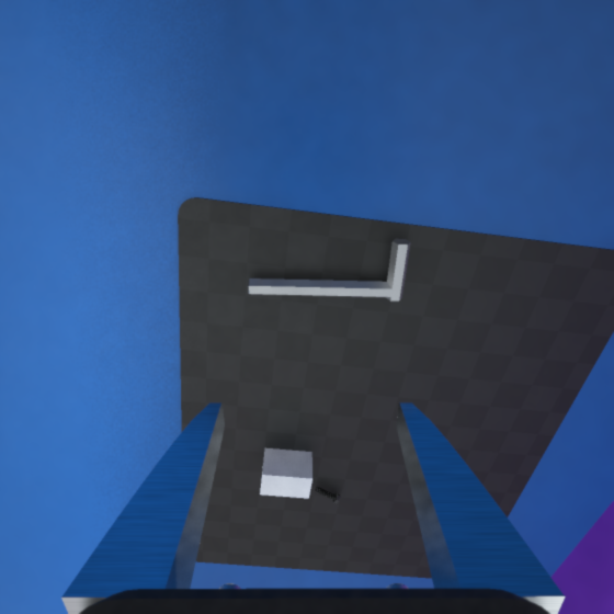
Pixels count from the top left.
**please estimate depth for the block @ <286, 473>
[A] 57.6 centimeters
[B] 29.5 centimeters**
B

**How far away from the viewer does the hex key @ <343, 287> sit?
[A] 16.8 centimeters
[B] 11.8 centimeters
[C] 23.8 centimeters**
C

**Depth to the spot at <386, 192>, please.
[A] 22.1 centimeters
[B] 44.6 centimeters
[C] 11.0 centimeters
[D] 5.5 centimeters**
A

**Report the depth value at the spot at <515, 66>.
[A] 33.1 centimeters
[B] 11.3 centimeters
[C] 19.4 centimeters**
C

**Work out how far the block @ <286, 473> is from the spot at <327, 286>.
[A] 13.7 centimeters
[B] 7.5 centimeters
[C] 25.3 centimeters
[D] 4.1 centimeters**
A

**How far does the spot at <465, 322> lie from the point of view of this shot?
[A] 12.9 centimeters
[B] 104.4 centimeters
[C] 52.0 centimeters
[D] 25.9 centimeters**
D

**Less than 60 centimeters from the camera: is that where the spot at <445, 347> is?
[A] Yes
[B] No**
A

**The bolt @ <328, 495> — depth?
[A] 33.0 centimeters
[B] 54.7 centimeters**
A

